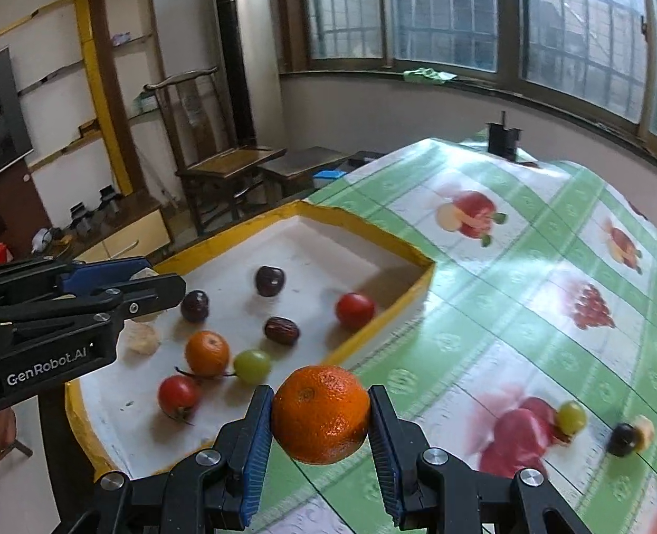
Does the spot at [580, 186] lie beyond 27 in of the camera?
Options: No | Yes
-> No
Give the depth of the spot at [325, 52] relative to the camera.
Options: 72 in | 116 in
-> 72 in
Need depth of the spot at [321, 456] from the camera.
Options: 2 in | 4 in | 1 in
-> 4 in
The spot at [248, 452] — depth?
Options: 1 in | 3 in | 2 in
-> 3 in
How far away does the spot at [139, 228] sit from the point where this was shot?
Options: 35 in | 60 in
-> 60 in
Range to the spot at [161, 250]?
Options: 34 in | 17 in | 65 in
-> 65 in
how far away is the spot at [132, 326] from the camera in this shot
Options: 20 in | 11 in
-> 11 in
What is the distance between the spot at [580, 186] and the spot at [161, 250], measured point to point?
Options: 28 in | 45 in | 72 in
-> 72 in
